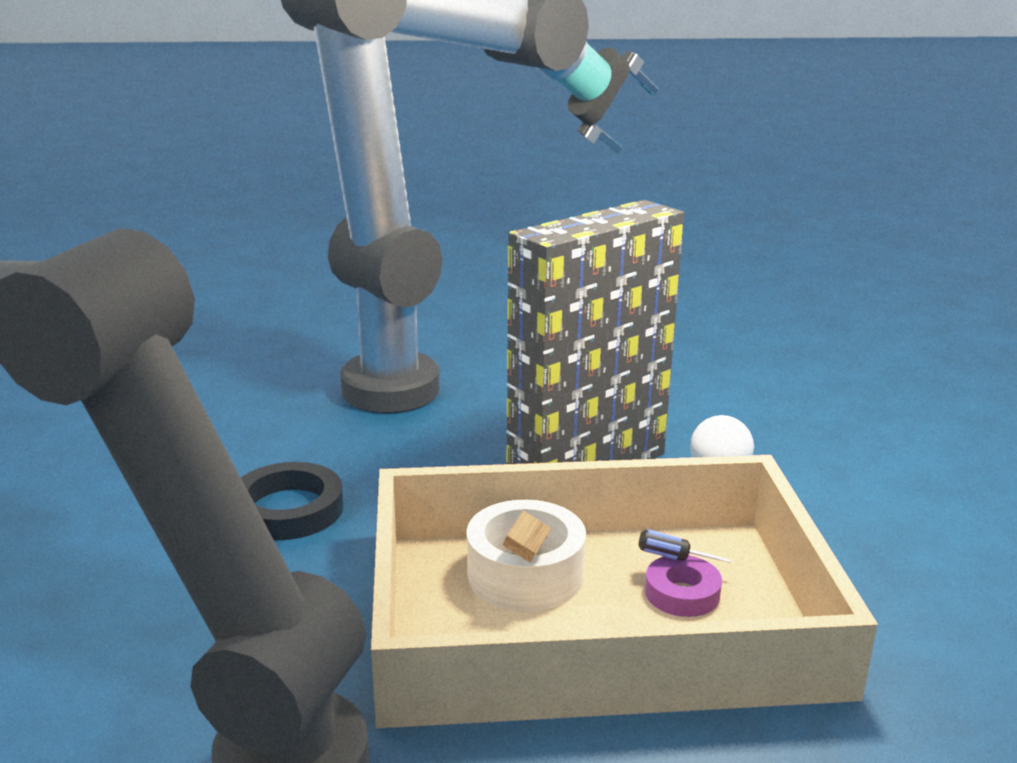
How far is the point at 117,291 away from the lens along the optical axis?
61.1 cm

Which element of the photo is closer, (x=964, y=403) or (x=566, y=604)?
(x=566, y=604)

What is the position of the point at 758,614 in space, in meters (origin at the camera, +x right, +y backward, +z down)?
(0.218, -0.920, 0.203)

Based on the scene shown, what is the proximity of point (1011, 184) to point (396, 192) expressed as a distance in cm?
163.4

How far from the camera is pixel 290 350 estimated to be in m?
1.433

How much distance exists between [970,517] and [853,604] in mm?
324

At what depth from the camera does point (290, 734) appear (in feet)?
2.202

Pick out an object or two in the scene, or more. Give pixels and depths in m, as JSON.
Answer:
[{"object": "screwdriver", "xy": [669, 546], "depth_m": 0.946}, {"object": "ball", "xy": [721, 438], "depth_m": 1.097}]

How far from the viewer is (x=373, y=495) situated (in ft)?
3.600

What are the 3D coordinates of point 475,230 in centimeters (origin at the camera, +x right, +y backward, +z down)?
(-6.2, -193.3, -27.8)

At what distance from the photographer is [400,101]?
120.17 inches

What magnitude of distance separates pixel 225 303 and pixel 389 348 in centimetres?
45.1

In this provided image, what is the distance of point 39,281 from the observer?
588 mm

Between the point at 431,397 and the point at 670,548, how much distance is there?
43.7cm

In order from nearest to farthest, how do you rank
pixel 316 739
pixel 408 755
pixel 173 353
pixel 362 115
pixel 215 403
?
pixel 173 353 < pixel 316 739 < pixel 408 755 < pixel 362 115 < pixel 215 403

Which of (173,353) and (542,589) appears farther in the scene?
(542,589)

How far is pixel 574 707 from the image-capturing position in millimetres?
804

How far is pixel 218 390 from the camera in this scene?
132.0 cm
